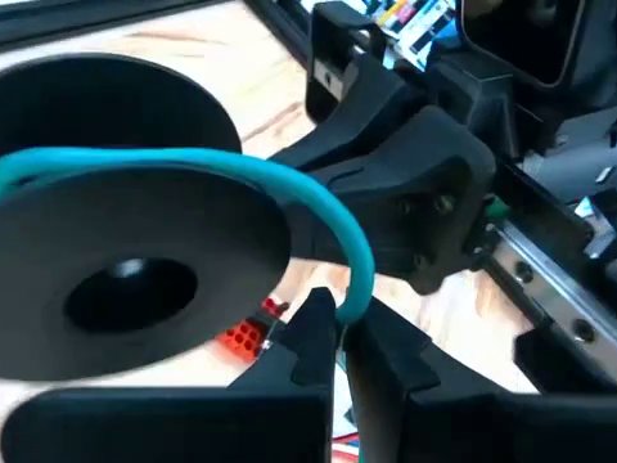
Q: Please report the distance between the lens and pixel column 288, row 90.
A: approx. 18 inches
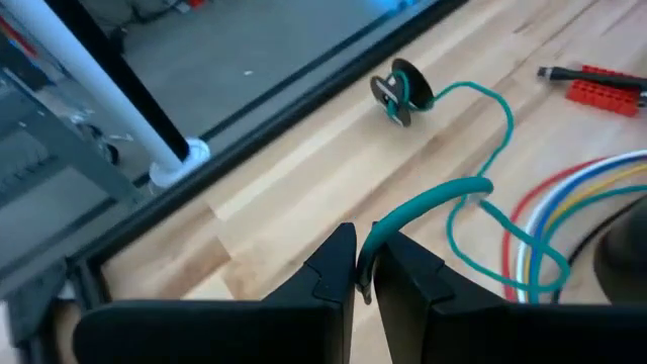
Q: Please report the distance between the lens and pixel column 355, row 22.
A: approx. 81 inches
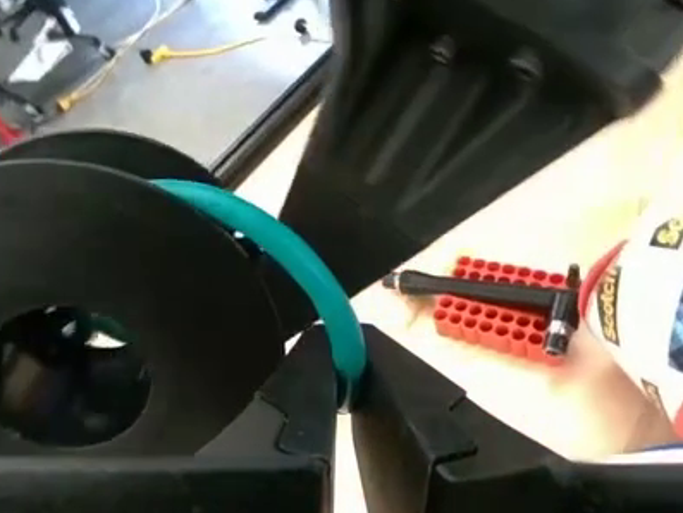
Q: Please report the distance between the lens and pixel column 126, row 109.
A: approx. 99 inches
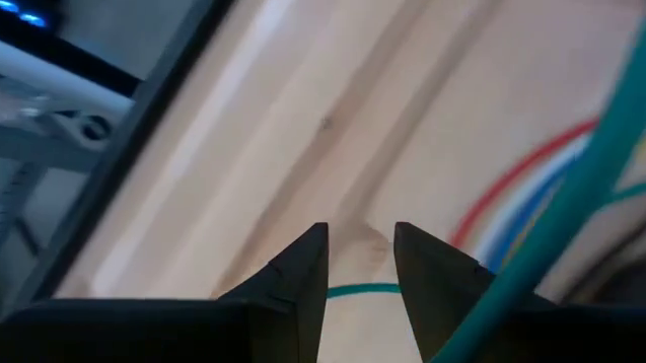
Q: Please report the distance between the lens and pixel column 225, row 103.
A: approx. 11 inches
